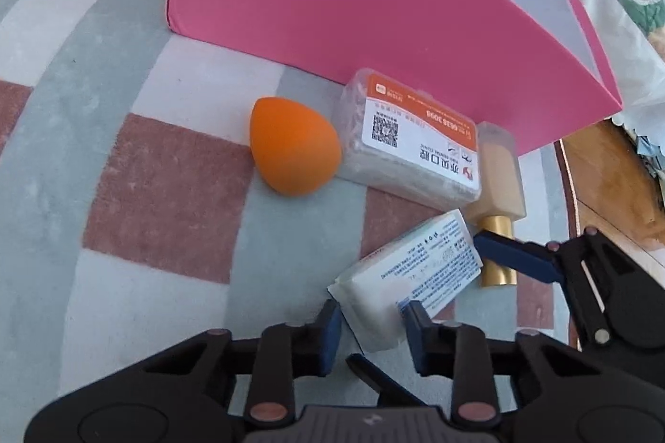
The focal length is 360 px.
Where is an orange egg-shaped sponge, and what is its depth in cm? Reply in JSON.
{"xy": [293, 152], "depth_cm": 14.6}
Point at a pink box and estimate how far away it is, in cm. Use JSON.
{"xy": [367, 9], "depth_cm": 14.7}
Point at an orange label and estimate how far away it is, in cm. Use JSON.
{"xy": [410, 147], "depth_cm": 17.9}
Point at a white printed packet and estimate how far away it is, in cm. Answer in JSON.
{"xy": [415, 275], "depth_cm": 16.9}
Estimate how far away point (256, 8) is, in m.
0.146
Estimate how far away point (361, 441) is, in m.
0.053
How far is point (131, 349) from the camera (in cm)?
11.6
